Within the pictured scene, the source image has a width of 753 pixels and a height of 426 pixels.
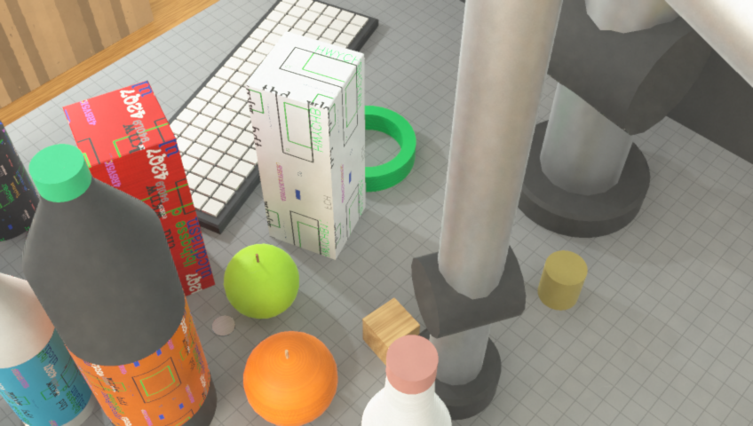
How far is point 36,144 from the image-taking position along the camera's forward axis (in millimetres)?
891

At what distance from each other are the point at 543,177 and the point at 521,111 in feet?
1.30

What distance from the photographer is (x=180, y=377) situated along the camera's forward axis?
1.993 feet

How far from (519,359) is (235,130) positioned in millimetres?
385

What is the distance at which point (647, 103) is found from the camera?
26.84 inches

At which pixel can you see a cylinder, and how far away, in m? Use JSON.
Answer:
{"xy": [562, 280], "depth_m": 0.735}

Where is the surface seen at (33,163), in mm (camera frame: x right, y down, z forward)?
(-192, -28, 459)

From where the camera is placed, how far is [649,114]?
70.0 cm

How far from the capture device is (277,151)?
705 millimetres

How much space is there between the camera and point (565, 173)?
79.4cm

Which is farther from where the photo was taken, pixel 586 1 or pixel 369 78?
pixel 369 78

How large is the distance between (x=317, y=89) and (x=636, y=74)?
25.1cm

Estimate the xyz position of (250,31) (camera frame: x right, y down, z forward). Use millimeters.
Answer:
(-151, -218, 988)

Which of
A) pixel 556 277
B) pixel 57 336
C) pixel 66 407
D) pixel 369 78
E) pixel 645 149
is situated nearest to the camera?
pixel 57 336

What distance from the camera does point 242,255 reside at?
0.73m

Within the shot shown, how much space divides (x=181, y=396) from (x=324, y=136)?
9.08 inches

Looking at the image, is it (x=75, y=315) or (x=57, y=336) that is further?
(x=57, y=336)

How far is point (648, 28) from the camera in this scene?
2.130 feet
